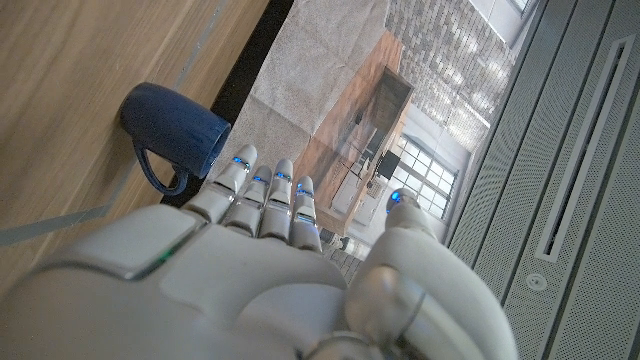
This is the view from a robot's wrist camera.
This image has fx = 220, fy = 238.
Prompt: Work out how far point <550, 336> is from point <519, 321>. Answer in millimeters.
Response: 110 mm.

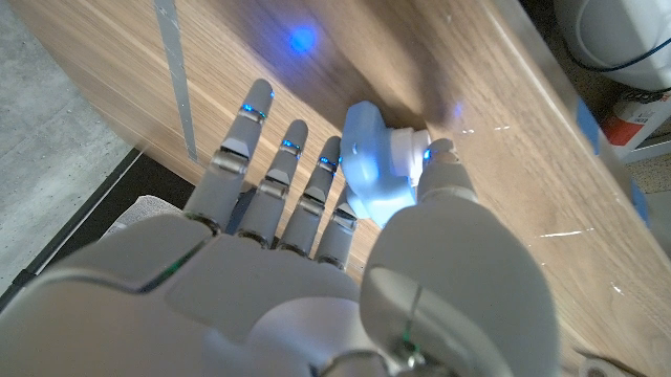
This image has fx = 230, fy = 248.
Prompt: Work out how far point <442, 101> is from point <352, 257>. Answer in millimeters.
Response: 421 mm.

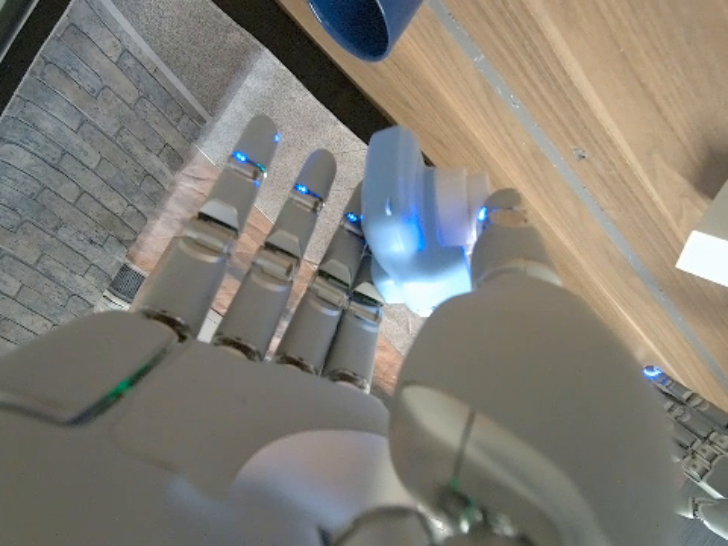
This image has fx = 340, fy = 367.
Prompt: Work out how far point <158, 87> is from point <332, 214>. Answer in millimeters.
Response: 283 mm.

